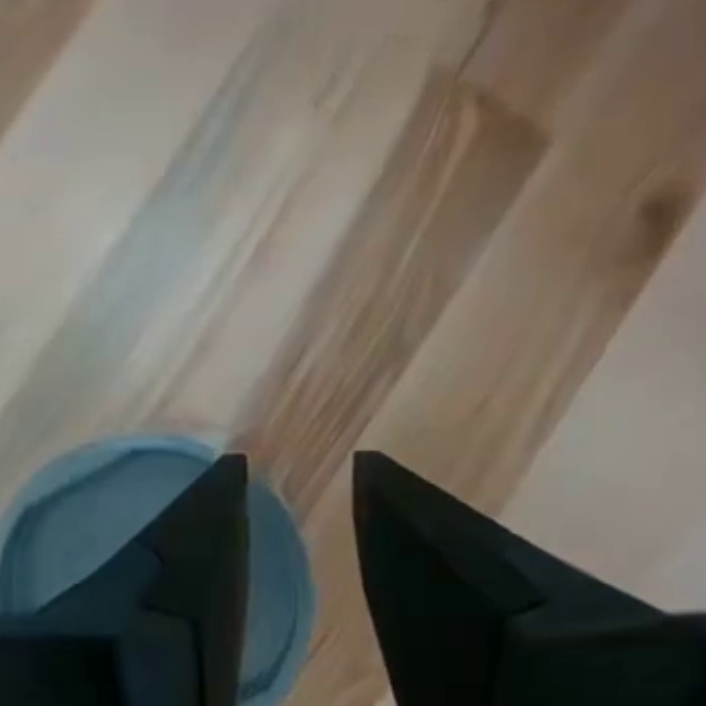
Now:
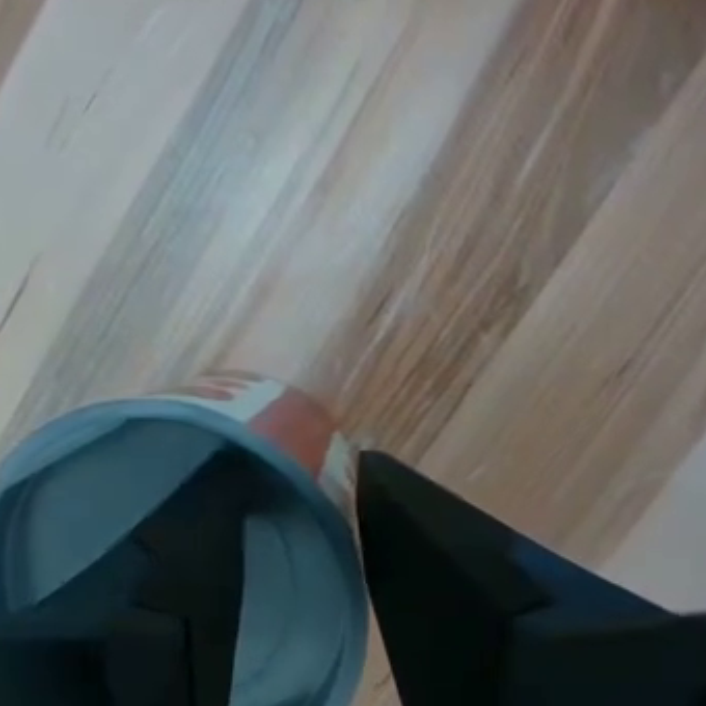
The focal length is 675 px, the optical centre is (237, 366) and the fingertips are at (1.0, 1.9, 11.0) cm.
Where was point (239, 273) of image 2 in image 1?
[185, 331]
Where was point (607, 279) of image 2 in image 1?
[466, 339]
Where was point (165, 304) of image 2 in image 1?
[120, 356]
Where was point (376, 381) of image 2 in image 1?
[295, 418]
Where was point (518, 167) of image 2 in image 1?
[401, 255]
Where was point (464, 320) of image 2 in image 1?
[362, 370]
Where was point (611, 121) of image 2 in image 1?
[466, 225]
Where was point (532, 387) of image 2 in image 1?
[414, 420]
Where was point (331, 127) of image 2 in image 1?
[261, 218]
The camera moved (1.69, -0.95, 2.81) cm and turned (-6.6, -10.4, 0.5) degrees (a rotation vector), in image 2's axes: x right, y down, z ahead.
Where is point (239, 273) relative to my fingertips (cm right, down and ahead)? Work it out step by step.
Same point in image 1: (185, 331)
Lens distortion: small
With the camera's turn undone = (185, 331) rotated by (6.6, 10.4, -0.5) degrees = (307, 252)
Parallax in x = 307 - 239 = 68 px
Pixels from centre = 307 - 237 = 70 px
Depth = (focal length * move right - pixels from centre * move ahead) / parallax = (675 * 1.69 - 70 * 2.81) / 68 = (1140.75 - 196.7) / 68 = 944.05 / 68 = 13.9 cm
Right of the camera = (x - centre x) * depth / focal length = (239 - 237) * 13.9 / 675 = 0.0 cm
Down from the camera = (y - centre y) * depth / focal length = (273 - 366) * 13.9 / 675 = -1.9 cm
Offset = (right, down, depth) - fingertips = (0.0, -1.9, 13.9) - (1.0, 1.9, 11.0) = (-1.0, -3.8, 2.9) cm
Between the fingers? no
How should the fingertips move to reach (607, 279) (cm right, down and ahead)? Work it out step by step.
Same point in image 1: (466, 339)
Lens distortion: small
With the camera's turn undone = (466, 339) rotated by (6.6, 10.4, -0.5) degrees = (617, 252)
Parallax in y = 252 - 279 = -27 px
Pixels from centre = 252 - 366 = -114 px
Depth = (focal length * move down - pixels from centre * move ahead) / parallax = (675 * (-0.95) - (-114) * 2.81) / (-27) = (-641.25 - (-320.34)) / (-27) = -320.91 / (-27) = 11.9 cm
Right of the camera = (x - centre x) * depth / focal length = (607 - 237) * 11.9 / 675 = 6.5 cm
Down from the camera = (y - centre y) * depth / focal length = (279 - 366) * 11.9 / 675 = -1.5 cm
Offset = (right, down, depth) - fingertips = (6.5, -1.5, 11.9) - (1.0, 1.9, 11.0) = (5.5, -3.4, 0.9) cm
Between the fingers? no
